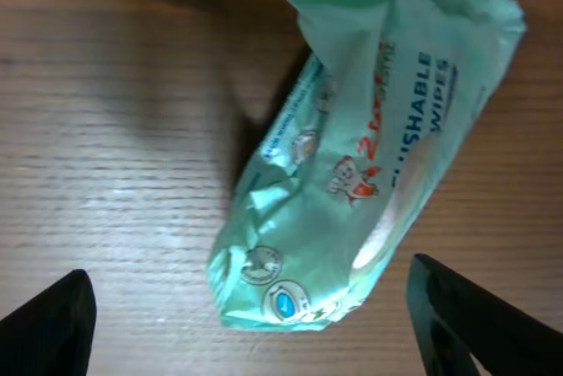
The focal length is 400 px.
How far to the side of the end effector does the teal plastic wipes packet at <412, 37> lie? In cm, please.
right: 4.2
How much does the wrist need to advance for the fingertips to be even with the teal plastic wipes packet at <412, 37>? In cm, please. Digits only.
2.7
